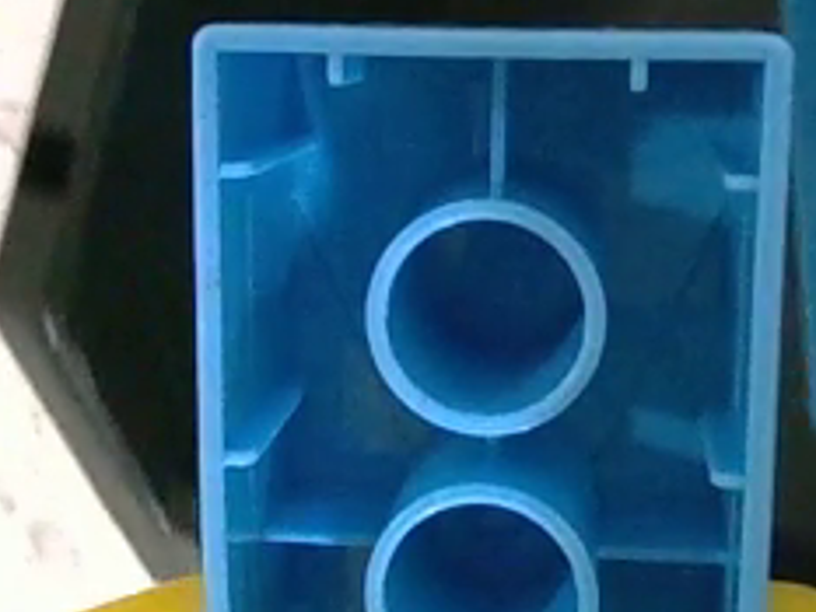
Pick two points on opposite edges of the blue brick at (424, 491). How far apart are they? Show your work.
Actual size ≈ 3.1 cm
Edges: (204, 491), (768, 491)
Apparent size = 768 - 204 = 564 px
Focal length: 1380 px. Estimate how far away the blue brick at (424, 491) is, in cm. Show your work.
Distance from the camera = focal length * actual size / apparent size = 1380 * 3.1 / 564 = 7.6 cm
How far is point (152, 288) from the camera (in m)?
0.154
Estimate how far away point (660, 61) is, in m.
0.073
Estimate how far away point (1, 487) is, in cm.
23.5
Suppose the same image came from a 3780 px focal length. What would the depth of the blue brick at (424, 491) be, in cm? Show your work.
Distance from the camera = focal length * actual size / apparent size = 3780 * 3.1 / 564 = 20.8 cm
